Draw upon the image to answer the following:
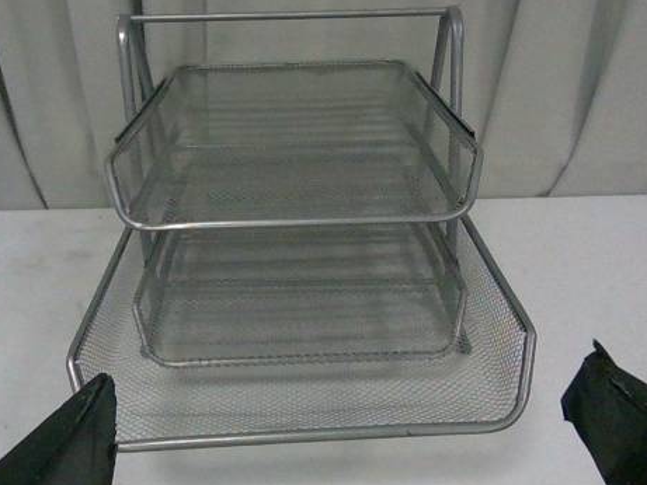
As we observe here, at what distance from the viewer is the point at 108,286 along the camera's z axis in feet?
1.163

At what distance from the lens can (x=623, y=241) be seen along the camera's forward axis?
659mm

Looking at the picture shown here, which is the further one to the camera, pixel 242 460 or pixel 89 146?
pixel 89 146

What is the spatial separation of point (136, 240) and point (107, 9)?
297 mm

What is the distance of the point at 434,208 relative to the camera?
0.452 m

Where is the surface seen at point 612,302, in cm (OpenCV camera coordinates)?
(28.1, 5.8, 56.7)

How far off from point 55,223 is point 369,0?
45.0 cm

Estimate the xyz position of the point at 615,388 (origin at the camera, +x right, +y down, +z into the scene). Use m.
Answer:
(0.046, 0.023, 0.092)

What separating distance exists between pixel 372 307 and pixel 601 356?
1.465 ft

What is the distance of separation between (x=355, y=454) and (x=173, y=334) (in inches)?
7.89

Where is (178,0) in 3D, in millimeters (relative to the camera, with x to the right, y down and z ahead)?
(-151, -254, 575)

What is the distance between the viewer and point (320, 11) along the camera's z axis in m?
0.576

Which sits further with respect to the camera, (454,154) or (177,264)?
(177,264)

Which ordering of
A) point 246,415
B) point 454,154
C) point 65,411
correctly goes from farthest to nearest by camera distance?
point 454,154, point 246,415, point 65,411

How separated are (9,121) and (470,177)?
1.774 ft

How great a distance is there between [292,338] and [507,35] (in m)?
0.408

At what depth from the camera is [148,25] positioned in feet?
1.919

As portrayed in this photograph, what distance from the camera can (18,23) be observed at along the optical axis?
0.573m

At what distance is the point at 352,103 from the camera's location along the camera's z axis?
653 mm

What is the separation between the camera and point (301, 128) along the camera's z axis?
2.192 feet

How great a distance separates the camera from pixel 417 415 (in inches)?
11.92

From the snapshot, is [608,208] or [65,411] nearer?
[65,411]

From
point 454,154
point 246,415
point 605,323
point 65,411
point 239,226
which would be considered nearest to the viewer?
point 65,411
